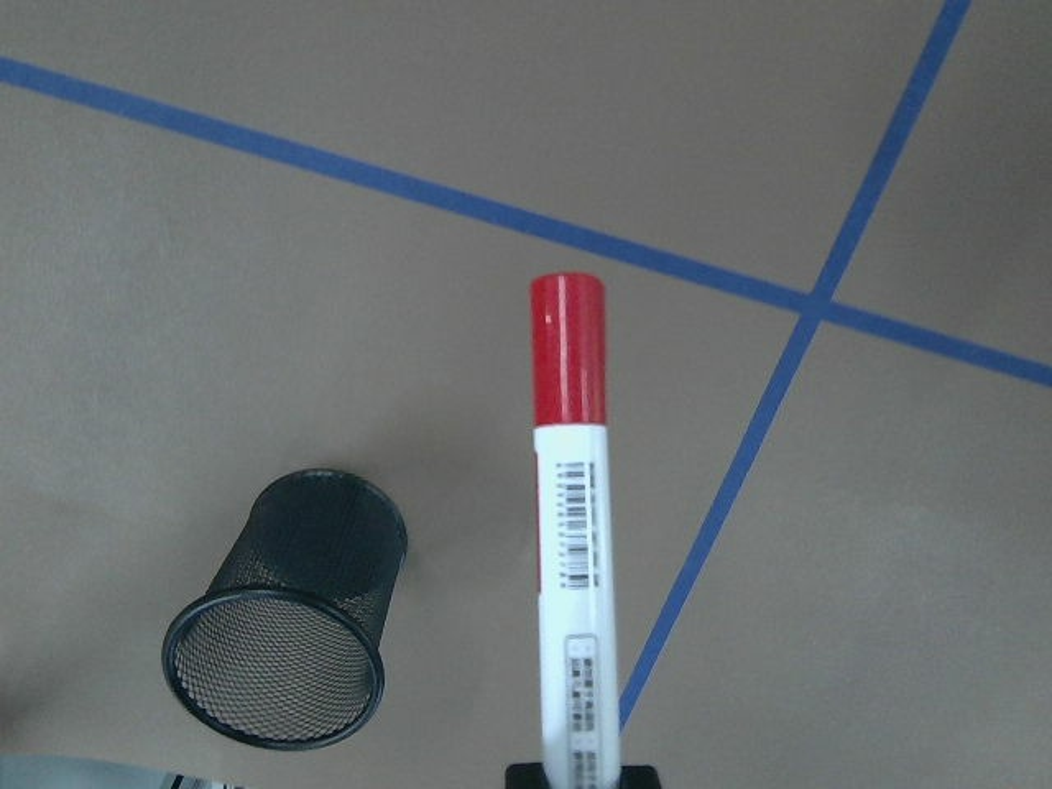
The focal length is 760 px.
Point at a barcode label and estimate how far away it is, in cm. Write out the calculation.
Pixel: (576, 493)
Opposite edges: (575, 462), (578, 588)
Size in the image = √((578 − 575)² + (588 − 462)²) = 126 px
Physical size ≈ 2.3 cm
Depth = focal length × physical size ÷ size in the image = 760 × 2.3 ÷ 126 = 13.9 cm
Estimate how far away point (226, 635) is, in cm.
33.7
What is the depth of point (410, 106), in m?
0.31
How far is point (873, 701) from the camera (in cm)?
46.9
